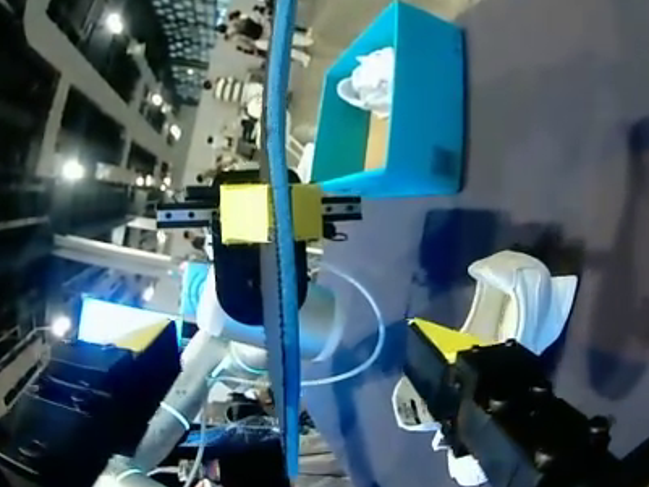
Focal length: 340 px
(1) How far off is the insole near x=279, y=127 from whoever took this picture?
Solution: approx. 0.12 meters
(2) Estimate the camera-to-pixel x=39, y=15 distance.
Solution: approx. 2.93 meters
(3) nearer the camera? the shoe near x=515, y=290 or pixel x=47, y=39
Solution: the shoe near x=515, y=290
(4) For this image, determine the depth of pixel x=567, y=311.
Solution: approx. 0.29 meters
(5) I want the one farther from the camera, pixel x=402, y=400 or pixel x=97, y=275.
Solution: pixel x=97, y=275
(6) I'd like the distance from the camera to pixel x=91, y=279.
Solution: approx. 5.71 meters
